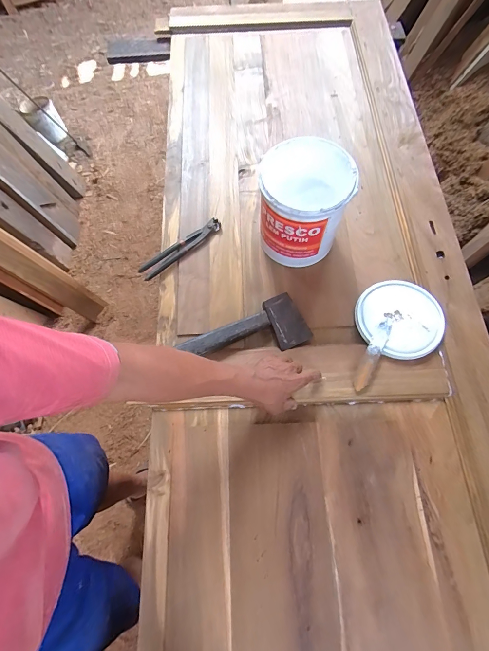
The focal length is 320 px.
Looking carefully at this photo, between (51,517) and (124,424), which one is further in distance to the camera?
(124,424)

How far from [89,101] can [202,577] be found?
8.485 feet

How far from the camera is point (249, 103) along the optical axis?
93.0cm

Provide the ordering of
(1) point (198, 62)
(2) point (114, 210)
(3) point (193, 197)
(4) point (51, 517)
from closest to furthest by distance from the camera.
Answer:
(4) point (51, 517) → (3) point (193, 197) → (1) point (198, 62) → (2) point (114, 210)

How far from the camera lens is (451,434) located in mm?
604

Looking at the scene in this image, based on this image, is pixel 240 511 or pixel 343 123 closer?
pixel 240 511

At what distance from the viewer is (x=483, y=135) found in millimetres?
1090

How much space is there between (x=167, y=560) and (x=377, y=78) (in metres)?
1.295

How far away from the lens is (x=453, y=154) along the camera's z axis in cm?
115.6

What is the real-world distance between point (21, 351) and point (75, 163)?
199.1 cm

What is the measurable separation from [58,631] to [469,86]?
1824mm

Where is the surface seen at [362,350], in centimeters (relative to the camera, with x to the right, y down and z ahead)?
(24.0, 5.0, 65.7)

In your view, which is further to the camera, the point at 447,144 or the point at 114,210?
the point at 114,210

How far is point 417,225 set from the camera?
768mm

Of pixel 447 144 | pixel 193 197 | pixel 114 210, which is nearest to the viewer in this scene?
pixel 193 197

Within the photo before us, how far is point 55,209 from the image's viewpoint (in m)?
1.503

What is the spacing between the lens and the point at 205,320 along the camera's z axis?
2.307 ft

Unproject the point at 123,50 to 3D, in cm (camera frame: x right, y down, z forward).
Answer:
(-38.3, -87.6, 102.9)

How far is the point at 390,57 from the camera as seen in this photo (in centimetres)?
97.8

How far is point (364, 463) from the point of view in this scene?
0.591 metres

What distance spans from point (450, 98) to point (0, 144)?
1.712 metres

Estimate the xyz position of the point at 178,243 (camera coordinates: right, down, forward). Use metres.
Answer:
(-0.155, -0.195, 0.765)

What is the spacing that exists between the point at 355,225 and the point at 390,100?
1.472 ft
